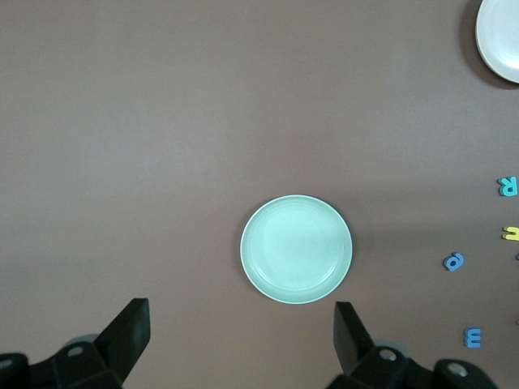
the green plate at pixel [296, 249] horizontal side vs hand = right
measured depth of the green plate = 58.2cm
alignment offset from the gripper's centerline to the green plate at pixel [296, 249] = right by 7.3cm, down by 6.9cm
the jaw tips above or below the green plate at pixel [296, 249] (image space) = below
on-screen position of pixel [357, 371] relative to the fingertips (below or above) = below
